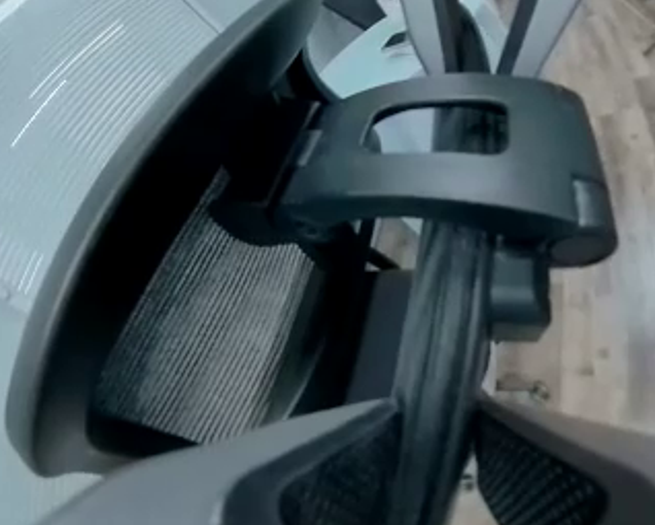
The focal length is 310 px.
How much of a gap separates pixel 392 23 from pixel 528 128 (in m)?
1.335

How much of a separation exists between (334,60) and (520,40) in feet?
4.662

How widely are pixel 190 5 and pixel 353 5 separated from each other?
2.788ft

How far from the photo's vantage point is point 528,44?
4.54 inches

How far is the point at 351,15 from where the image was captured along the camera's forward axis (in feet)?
4.729

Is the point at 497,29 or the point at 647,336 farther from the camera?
the point at 497,29

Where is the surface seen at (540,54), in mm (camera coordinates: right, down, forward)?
(103, -110, 115)

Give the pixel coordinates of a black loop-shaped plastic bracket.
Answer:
(445, 151)

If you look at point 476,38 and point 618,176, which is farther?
point 618,176

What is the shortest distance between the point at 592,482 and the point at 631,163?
4.766ft

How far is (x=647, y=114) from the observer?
0.822 m

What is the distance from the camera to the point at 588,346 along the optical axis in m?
0.747

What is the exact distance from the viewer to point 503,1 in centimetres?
214.8

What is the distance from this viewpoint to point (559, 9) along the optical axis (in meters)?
0.098

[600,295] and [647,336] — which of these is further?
[600,295]

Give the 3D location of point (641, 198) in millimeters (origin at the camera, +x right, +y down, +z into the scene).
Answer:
(1139, -244, 757)

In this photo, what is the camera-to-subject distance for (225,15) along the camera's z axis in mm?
1223

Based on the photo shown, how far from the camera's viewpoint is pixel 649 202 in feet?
2.387
